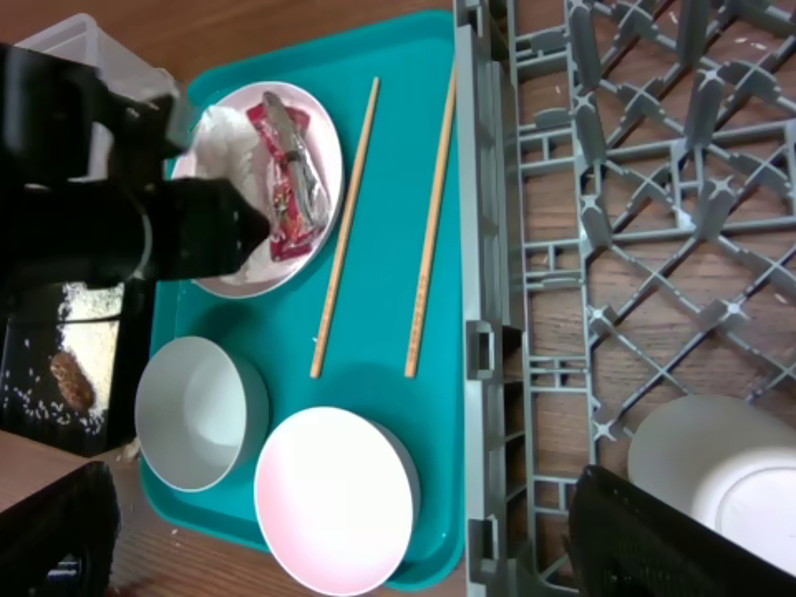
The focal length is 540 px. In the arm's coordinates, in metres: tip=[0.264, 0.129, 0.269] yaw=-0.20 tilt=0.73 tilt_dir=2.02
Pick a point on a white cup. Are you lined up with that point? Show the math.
White cup: at (745, 496)
Going straight down, the gripper lands at: (551, 405)
Error right in the picture: about 0.078 m
Error up in the picture: about -0.021 m
Picture right, in the arm's axes = (cos(yaw), sin(yaw)) = (cos(-0.20), sin(-0.20)) = (0.980, -0.199)
Picture up, in the arm's axes = (-sin(yaw), cos(yaw)) = (0.199, 0.980)
Move = error right * picture right + error up * picture up = 0.078 * (0.980, -0.199) + (-0.021) * (0.199, 0.980) = (0.072, -0.036) m
Target = tip + move = (0.264, 0.129) + (0.072, -0.036) = (0.336, 0.093) m
Length of the move = sqrt(0.072^2 + (-0.036)^2) = 0.080 m
Lined up (within 0.02 m)? 0.080 >= 0.02, so no
